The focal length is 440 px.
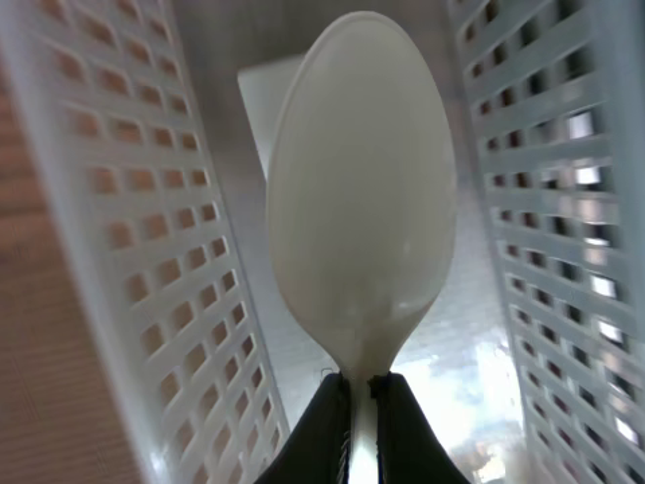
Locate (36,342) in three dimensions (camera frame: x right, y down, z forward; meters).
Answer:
(-0.122, 0.043, 0.196)

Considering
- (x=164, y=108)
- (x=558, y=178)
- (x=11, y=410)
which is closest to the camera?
(x=558, y=178)

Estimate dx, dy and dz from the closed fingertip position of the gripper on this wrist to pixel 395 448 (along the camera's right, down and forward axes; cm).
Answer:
(0.3, -0.5, -3.4)

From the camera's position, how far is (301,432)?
67 mm

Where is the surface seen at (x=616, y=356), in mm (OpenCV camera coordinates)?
(77, 30, 107)

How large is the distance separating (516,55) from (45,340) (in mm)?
213

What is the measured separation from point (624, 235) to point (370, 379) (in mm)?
66

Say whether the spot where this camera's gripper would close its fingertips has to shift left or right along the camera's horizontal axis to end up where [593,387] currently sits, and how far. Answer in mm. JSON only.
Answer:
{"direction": "right", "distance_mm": 74}

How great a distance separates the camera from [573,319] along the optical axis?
12.6cm

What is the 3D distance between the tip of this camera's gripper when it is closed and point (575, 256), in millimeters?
74

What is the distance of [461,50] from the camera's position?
0.162m

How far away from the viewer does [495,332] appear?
0.599 ft

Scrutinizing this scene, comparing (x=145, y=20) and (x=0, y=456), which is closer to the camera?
(x=145, y=20)

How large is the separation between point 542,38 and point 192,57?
12.5cm

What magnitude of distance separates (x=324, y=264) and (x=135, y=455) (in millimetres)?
169

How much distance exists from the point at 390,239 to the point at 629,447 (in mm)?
93

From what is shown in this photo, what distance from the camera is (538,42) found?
10.9cm

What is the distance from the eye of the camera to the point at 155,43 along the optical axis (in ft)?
0.518

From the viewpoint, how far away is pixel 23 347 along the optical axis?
19.7 centimetres

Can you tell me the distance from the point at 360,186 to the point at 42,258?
165 millimetres

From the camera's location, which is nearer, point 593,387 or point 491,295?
point 593,387

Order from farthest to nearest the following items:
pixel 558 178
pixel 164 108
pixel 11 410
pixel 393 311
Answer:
1. pixel 11 410
2. pixel 164 108
3. pixel 558 178
4. pixel 393 311

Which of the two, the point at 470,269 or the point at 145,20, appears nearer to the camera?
the point at 145,20

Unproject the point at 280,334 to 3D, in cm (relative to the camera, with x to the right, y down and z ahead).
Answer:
(-1.7, 3.8, 18.4)

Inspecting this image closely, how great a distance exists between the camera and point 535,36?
0.109 meters

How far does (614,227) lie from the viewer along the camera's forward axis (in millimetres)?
96

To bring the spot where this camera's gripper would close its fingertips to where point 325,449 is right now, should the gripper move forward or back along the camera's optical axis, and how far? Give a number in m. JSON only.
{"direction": "back", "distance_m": 0.033}
